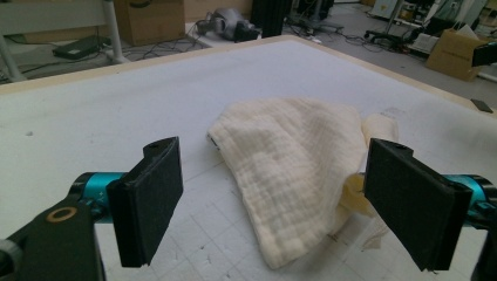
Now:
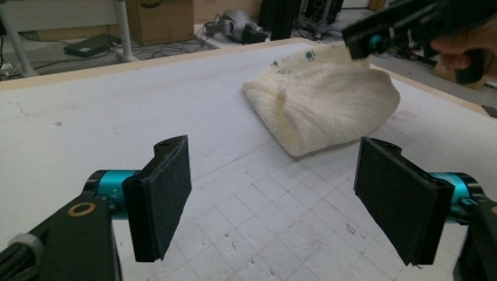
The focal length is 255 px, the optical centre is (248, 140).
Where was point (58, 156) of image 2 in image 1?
[26, 169]
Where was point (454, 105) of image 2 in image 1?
[442, 101]
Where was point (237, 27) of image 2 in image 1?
[229, 25]
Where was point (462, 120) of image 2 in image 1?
[450, 115]
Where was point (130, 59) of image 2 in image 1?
[121, 60]
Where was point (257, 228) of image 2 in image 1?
[235, 239]
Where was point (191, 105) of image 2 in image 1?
[172, 110]
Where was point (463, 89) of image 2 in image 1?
[455, 81]
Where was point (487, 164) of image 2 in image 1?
[474, 161]
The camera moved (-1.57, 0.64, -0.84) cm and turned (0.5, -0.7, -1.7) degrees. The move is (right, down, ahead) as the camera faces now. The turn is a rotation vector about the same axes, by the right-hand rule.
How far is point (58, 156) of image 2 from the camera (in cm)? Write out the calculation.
Match in image 1: (26, 169)
Lens distortion: small
With the camera's turn undone = (26, 169) rotated by (-0.5, 0.7, 1.7) degrees = (30, 164)
Shift in x = 30 - 58 = -28 px
Pixels from centre = 30 - 248 = -218 px
Depth = (focal length * move right - pixels from centre * move ahead) / shift = (255 * (-1.57) - (-218) * (-0.84)) / (-28) = (-400.35 - 183.12) / (-28) = -583.47 / (-28) = 20.8 cm
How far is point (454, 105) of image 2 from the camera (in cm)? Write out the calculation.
Match in image 1: (442, 101)
Lens distortion: small
With the camera's turn undone = (442, 101) rotated by (-0.5, 0.7, 1.7) degrees = (448, 109)
Shift in x = 448 - 454 = -6 px, too small to triangulate
Depth ≈ 41.9 cm
